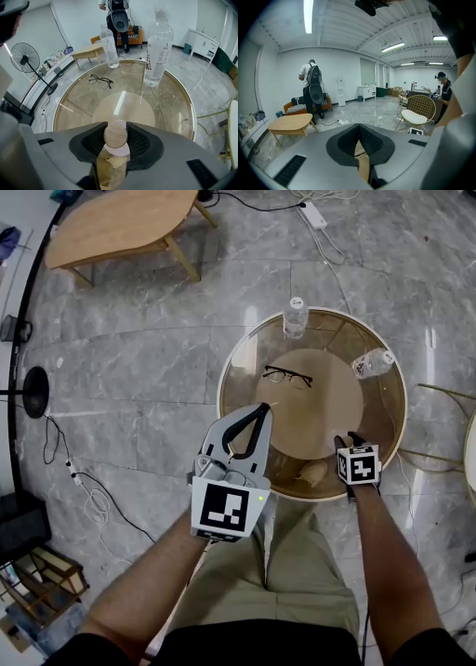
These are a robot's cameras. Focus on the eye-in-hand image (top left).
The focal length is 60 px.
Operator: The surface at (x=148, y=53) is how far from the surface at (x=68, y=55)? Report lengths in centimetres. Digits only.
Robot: 281.5
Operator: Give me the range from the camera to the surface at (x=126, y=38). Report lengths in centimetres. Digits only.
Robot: 122.6
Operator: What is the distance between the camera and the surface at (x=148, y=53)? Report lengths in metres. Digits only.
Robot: 0.147
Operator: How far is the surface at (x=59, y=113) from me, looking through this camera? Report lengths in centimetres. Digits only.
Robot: 25.9
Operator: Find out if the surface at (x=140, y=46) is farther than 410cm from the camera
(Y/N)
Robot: N.
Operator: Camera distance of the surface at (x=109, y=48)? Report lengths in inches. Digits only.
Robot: 10.0
